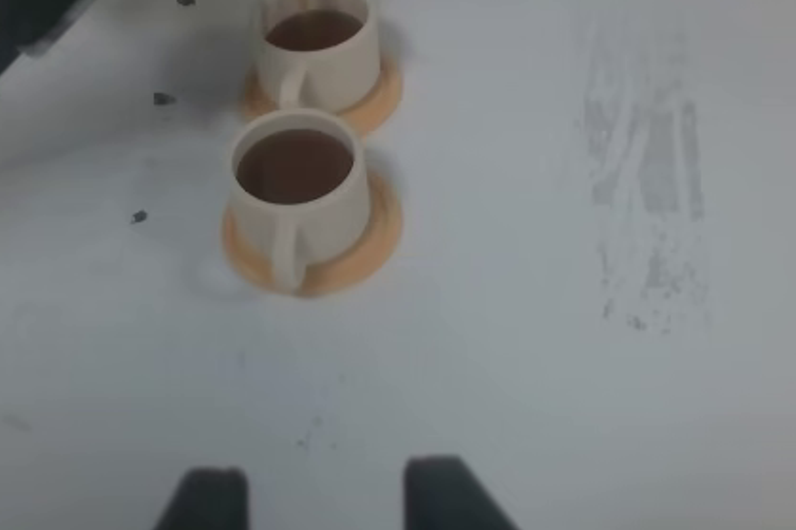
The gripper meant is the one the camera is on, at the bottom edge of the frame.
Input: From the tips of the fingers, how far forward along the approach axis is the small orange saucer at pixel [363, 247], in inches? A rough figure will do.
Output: 12
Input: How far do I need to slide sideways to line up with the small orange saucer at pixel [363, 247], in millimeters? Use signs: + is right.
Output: +32
